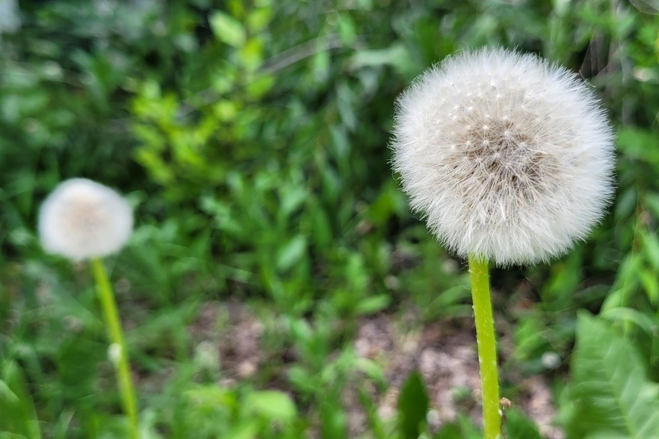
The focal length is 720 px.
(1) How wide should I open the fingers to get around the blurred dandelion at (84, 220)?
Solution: 1.6 in
